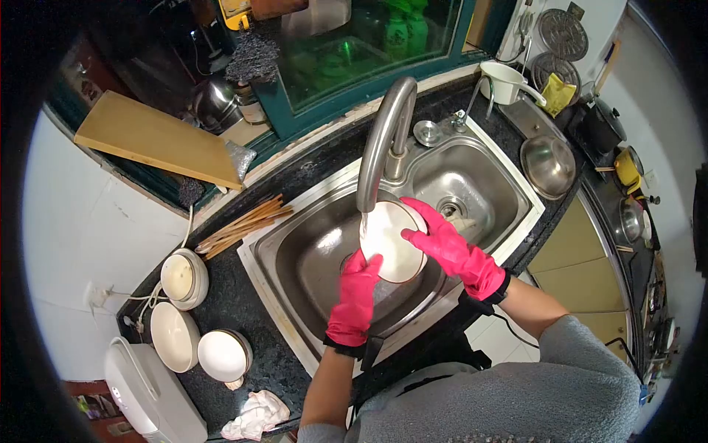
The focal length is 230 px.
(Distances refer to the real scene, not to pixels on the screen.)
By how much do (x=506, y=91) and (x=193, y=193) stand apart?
95.3 centimetres

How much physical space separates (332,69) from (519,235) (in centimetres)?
68.3

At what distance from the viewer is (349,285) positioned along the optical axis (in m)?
0.392

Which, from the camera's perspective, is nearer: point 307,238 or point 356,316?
point 356,316

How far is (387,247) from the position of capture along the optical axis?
1.528ft

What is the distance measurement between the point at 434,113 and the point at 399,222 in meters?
0.386

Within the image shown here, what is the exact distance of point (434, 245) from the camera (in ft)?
1.076

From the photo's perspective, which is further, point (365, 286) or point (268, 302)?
point (268, 302)

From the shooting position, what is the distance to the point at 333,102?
47.2 cm

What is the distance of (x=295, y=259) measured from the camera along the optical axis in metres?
0.632

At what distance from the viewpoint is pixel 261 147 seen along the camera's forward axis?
47.3cm

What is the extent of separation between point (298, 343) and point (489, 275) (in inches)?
15.77

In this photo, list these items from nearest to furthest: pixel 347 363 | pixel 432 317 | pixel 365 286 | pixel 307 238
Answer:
pixel 347 363, pixel 365 286, pixel 432 317, pixel 307 238

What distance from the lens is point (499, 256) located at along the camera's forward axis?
1.598ft

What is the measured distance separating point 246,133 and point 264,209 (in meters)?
0.212

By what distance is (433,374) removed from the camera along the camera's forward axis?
0.407 metres

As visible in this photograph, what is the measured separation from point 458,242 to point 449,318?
223mm

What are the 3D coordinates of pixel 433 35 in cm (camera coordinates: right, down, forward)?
(24.1, -69.3, 61.9)

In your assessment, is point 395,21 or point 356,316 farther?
point 395,21

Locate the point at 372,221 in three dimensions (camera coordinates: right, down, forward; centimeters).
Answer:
(0.6, 0.3, 45.8)

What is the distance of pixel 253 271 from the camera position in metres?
0.471

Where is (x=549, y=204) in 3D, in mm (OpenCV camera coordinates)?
(558, -48, 536)

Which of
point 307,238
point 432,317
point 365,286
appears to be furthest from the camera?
point 307,238
